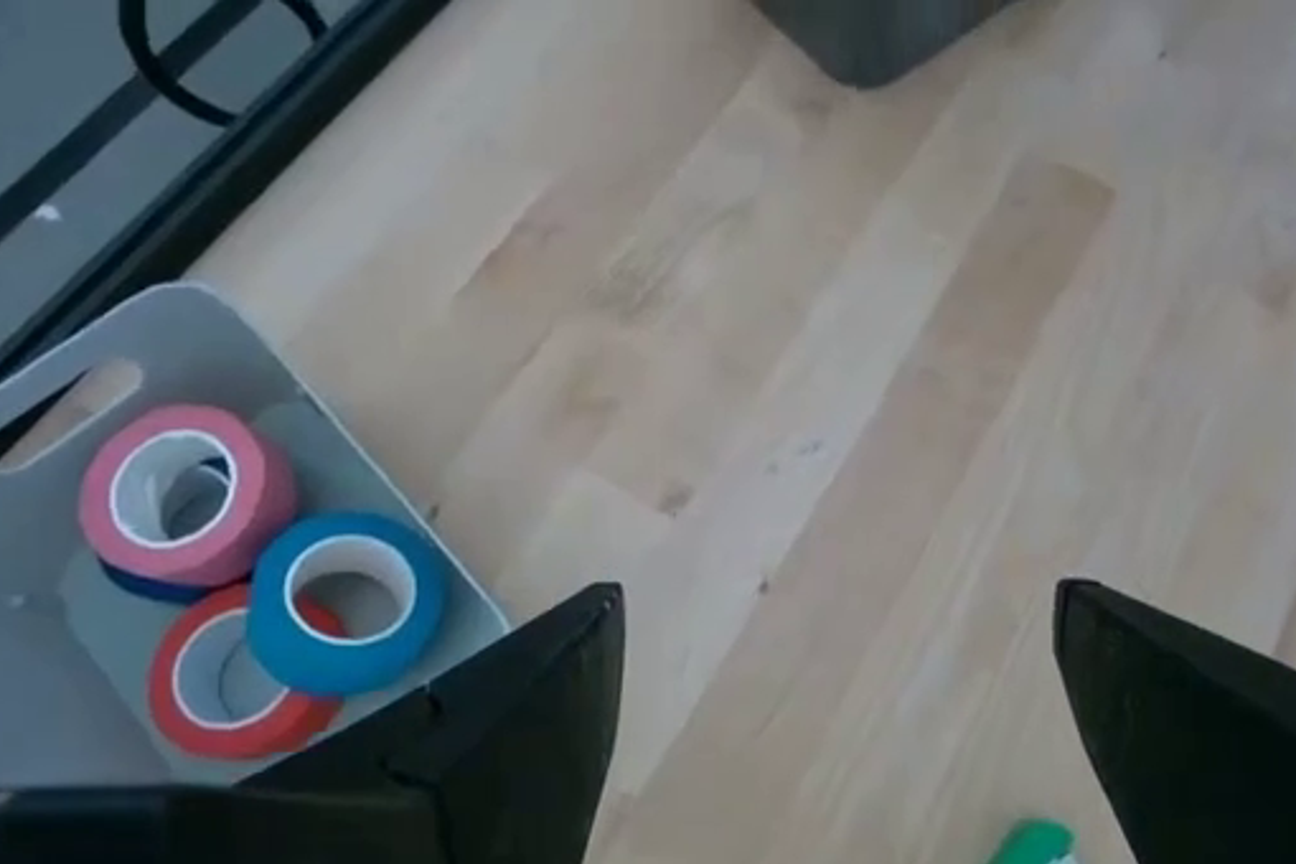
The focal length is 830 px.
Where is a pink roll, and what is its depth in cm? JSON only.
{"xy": [181, 435], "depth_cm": 28.6}
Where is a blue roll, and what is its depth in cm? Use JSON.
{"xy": [334, 545], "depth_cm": 29.2}
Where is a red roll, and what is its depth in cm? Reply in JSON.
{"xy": [204, 636], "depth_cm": 28.8}
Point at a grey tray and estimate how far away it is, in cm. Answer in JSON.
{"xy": [52, 636], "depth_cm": 28.8}
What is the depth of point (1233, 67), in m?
0.42
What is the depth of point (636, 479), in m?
0.34
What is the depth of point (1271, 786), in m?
0.07
